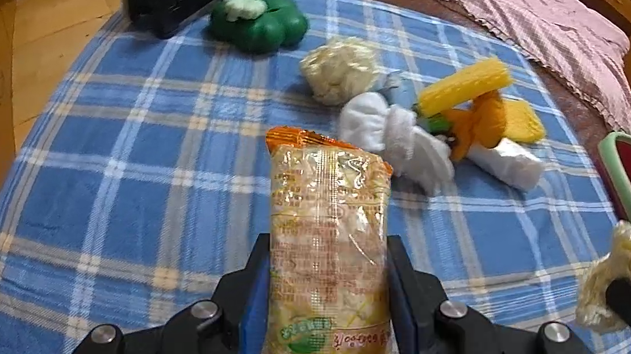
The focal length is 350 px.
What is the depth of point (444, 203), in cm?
24.8
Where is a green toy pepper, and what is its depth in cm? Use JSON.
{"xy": [282, 24], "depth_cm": 30.9}
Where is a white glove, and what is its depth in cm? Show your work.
Position in the image: (387, 131)
Endpoints: (345, 106), (453, 173)
Apparent span = sqrt((453 - 345)**2 + (173 - 106)**2) = 127 px
Actual span ~ 8.7 cm
Depth = focal length * actual span / apparent span = 350 * 8.7 / 127 = 24.0 cm
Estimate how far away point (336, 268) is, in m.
0.103
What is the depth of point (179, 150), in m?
0.218
